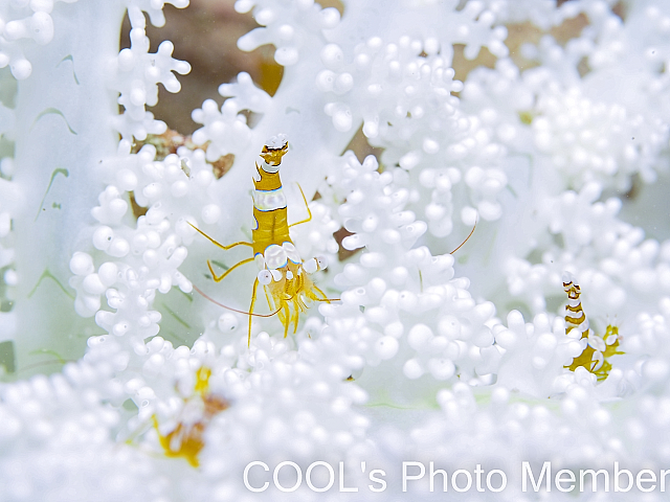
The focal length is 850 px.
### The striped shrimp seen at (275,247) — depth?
0.061 m

